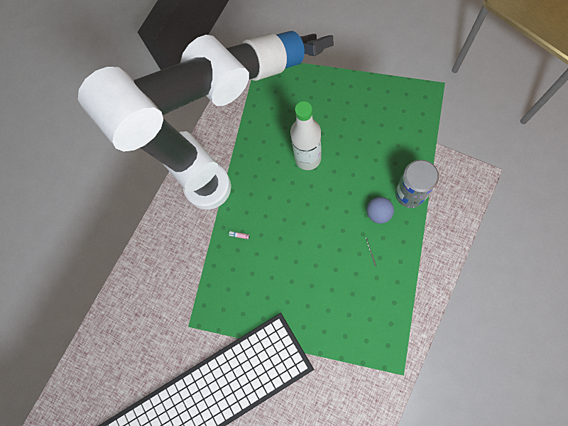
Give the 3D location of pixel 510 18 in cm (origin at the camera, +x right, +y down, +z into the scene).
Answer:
(80.8, -69.7, 161.7)

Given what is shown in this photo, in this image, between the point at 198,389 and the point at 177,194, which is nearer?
the point at 198,389

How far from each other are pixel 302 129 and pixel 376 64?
1.44m

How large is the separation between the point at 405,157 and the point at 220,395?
0.63 m

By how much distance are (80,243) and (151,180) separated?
0.42 metres

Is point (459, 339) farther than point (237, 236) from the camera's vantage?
Yes

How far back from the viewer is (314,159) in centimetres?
96.6

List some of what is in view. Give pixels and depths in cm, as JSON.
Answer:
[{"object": "keyboard", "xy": [224, 382], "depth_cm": 90.1}, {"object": "can", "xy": [417, 183], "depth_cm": 86.4}, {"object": "ball", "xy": [380, 210], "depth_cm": 92.5}, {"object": "bottle", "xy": [306, 138], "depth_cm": 86.9}]

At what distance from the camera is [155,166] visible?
2089 mm

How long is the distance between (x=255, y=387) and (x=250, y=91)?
2.177 feet

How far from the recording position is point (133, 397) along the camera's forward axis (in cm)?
92.5

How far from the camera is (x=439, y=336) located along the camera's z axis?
5.887 ft

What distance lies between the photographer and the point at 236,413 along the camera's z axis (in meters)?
0.89

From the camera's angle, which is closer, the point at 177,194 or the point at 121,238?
the point at 177,194

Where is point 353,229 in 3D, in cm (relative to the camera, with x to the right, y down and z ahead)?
(14.9, 3.6, 97.5)

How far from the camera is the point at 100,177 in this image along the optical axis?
2099mm

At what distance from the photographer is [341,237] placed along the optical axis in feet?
3.19

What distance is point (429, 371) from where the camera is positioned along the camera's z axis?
1.76 m
